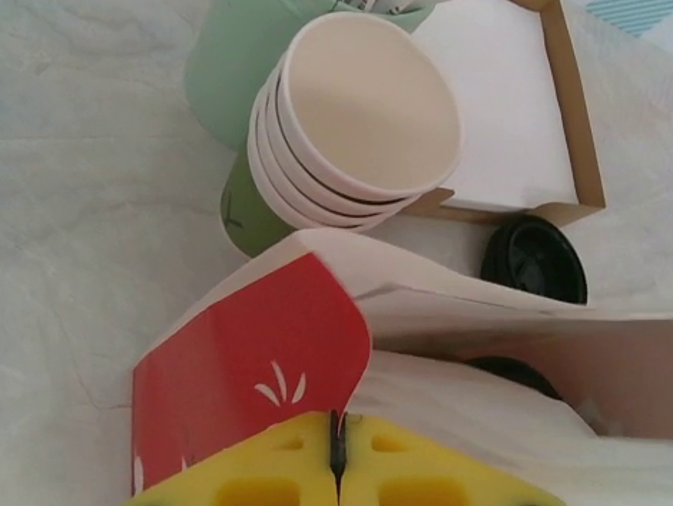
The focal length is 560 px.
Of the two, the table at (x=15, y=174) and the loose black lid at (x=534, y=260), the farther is the loose black lid.
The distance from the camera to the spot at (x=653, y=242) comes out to 55 centimeters.
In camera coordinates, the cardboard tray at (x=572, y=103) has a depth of 48 centimeters.
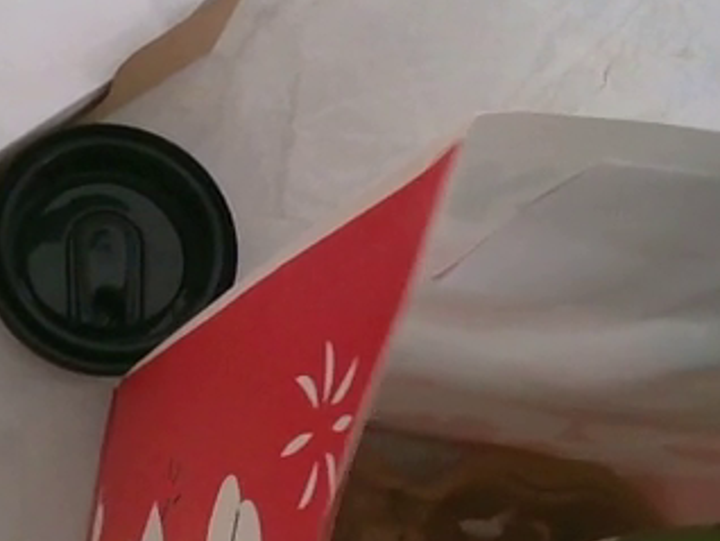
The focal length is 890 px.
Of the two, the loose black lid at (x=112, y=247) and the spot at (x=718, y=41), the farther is the spot at (x=718, y=41).
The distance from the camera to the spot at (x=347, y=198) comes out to 38 centimeters.
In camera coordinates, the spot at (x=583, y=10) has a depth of 45 centimeters.
